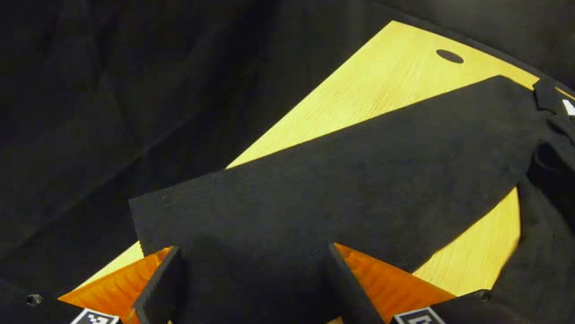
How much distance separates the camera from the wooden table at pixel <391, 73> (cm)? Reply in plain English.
Close to 34.5 centimetres.
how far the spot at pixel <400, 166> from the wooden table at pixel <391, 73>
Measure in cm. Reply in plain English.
Roughly 19.3 centimetres.
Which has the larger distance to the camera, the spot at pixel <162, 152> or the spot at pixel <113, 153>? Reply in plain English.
The spot at pixel <162, 152>, it's more distant.
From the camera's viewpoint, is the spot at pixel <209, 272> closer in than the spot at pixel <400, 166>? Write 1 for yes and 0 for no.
1
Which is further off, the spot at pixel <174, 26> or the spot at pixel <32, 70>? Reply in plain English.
The more distant is the spot at pixel <174, 26>.
